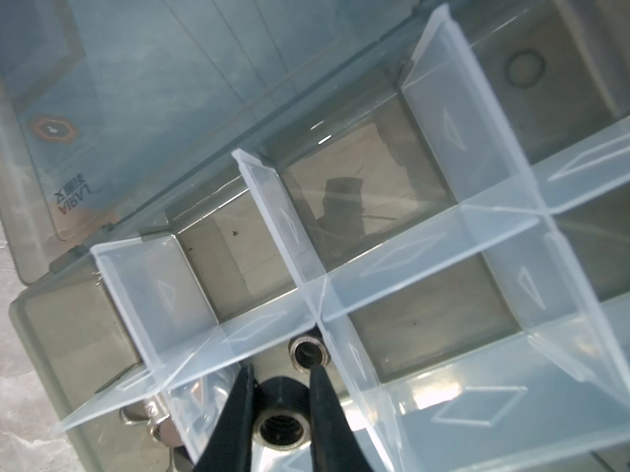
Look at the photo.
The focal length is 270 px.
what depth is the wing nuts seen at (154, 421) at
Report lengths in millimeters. 144 mm
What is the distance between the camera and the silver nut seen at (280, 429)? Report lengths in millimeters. 93 mm
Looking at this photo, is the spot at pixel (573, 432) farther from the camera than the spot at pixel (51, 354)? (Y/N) N
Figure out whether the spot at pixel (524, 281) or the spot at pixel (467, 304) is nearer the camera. the spot at pixel (524, 281)
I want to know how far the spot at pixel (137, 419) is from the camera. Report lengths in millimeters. 146 mm
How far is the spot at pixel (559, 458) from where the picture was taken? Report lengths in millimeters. 91 mm
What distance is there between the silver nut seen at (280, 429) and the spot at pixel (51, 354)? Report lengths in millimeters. 133 mm
